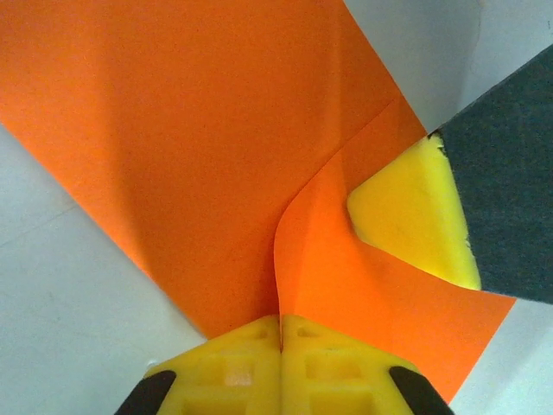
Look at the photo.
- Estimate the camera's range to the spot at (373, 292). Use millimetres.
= 110
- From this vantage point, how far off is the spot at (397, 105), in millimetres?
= 115
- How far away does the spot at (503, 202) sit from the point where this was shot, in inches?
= 2.6
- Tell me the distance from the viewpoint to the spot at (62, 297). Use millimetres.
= 78
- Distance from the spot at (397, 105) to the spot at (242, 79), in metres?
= 0.055
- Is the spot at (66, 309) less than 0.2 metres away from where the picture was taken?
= yes
